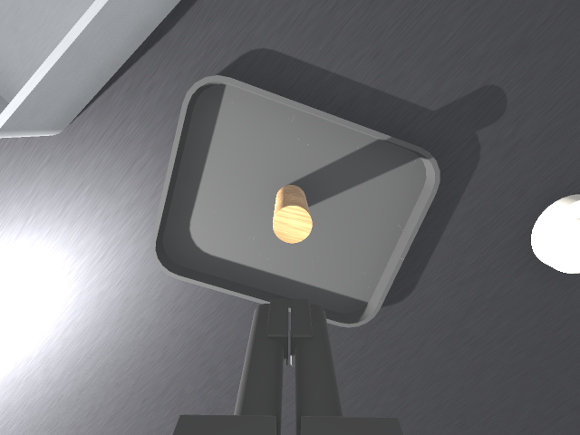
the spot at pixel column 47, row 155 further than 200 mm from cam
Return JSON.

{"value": true}

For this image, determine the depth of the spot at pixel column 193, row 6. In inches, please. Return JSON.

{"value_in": 11.4}

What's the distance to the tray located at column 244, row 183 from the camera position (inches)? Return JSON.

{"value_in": 13.2}

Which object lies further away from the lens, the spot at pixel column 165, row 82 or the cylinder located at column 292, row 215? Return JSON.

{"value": "spot at pixel column 165, row 82"}

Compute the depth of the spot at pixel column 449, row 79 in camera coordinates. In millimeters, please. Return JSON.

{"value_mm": 311}

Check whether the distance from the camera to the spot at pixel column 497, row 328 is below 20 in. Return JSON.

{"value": true}

